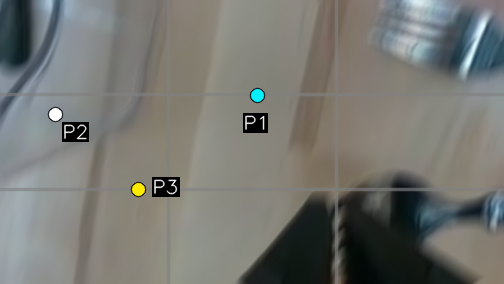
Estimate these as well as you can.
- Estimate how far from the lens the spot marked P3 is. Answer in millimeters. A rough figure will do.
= 240
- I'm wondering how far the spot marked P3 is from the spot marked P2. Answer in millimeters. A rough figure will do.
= 56
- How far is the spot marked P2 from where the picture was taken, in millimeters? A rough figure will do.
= 244
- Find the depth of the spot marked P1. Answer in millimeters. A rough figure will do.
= 220
